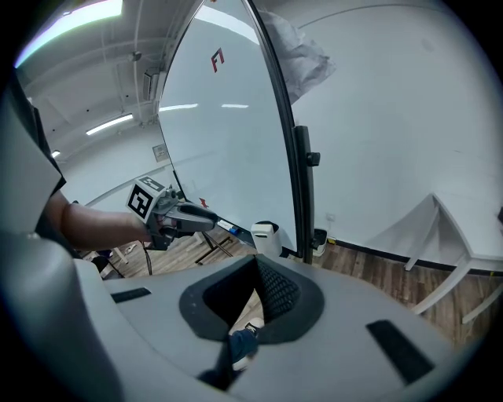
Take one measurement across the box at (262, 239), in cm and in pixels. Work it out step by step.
Real size ≈ 6.9 cm
Opposite edges: (254, 241), (279, 237)
Size in pixels = √((279 - 254)² + (241 - 237)²) = 25 px
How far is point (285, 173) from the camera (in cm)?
23.5
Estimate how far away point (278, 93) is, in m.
0.162
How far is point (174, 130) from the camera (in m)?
0.588
